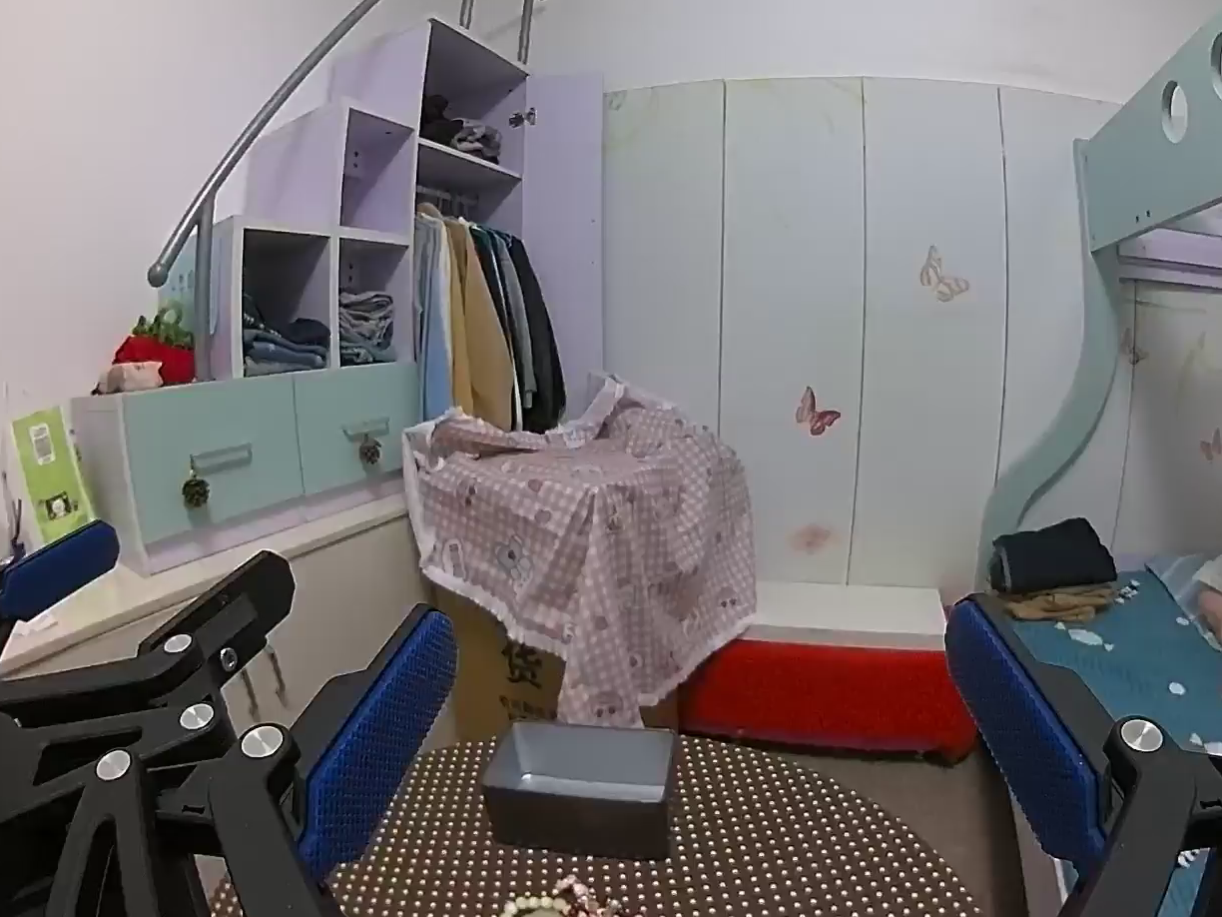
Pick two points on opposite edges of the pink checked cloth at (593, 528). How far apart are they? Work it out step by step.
True span ≈ 71.3 cm
Opposite edges: (502, 431), (711, 654)
Span in pixels = √((711 - 502)² + (654 - 431)²) = 306 px
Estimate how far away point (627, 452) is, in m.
1.502
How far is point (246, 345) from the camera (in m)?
0.888
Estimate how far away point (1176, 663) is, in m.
0.976
